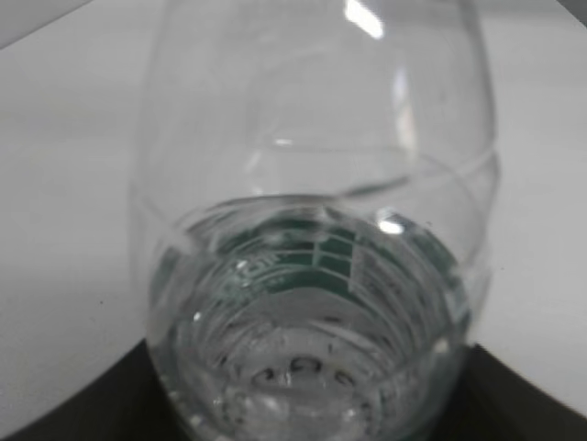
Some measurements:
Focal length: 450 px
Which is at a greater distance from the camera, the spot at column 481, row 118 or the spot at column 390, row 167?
The spot at column 481, row 118
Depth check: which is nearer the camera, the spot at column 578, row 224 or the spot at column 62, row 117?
The spot at column 578, row 224
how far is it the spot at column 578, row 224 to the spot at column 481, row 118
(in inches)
Approximately 4.6 inches
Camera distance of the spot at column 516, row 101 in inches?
Approximately 13.3 inches
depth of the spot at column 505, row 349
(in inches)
Approximately 7.0 inches
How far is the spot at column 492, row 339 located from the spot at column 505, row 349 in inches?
Approximately 0.2 inches
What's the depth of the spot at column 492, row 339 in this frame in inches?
Approximately 7.2 inches
